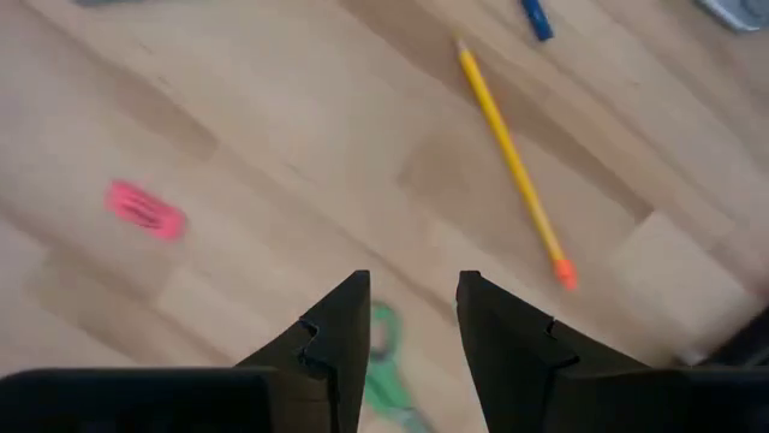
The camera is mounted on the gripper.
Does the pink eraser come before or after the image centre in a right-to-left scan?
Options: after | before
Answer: after
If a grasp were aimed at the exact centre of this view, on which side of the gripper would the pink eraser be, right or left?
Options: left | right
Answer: left
